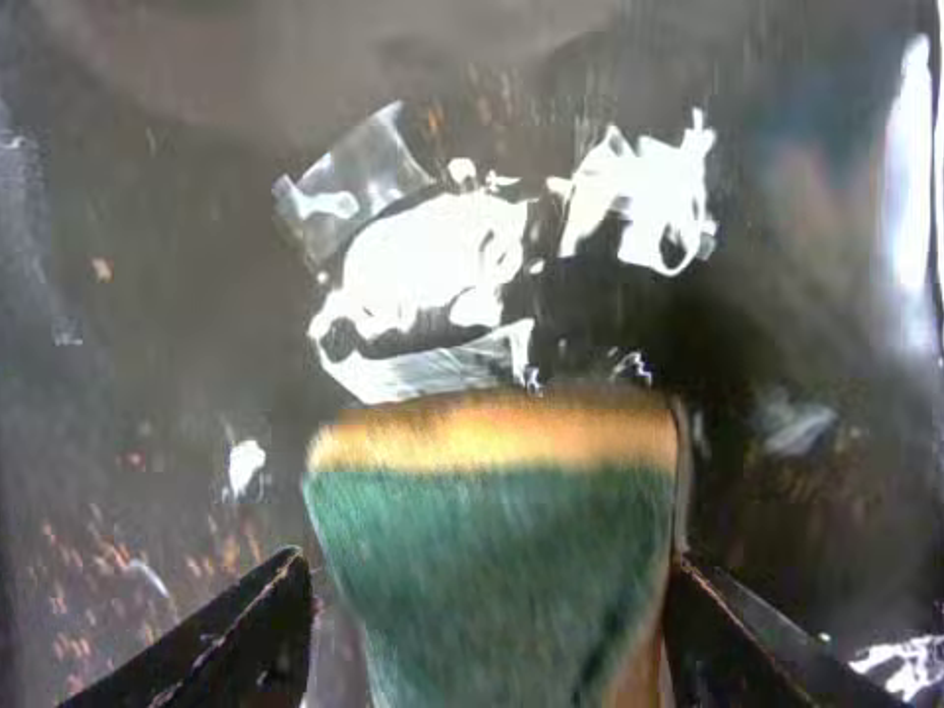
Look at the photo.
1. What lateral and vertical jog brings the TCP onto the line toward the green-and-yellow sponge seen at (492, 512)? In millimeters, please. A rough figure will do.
right: 1mm, up: 20mm
